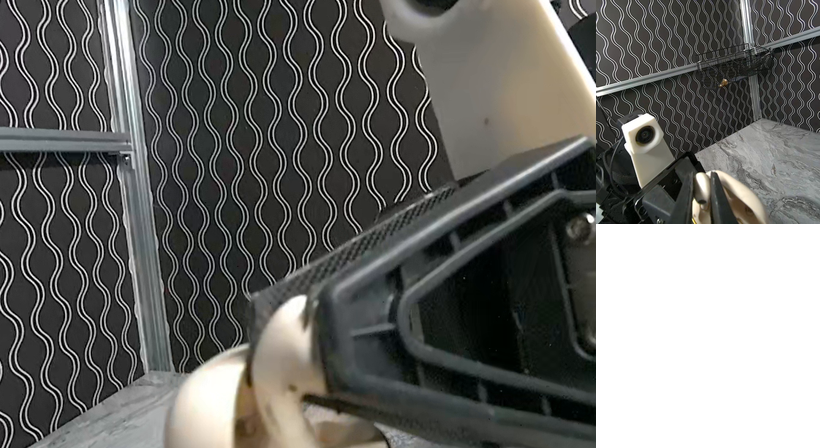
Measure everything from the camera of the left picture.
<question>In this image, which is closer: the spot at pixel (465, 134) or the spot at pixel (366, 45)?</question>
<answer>spot at pixel (465, 134)</answer>
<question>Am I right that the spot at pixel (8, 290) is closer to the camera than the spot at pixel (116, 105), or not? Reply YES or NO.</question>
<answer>YES.</answer>
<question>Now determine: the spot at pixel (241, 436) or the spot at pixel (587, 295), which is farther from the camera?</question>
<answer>spot at pixel (587, 295)</answer>
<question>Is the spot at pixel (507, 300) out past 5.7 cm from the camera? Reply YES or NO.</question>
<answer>YES.</answer>
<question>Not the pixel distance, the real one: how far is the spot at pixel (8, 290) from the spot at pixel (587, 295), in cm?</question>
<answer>79</answer>
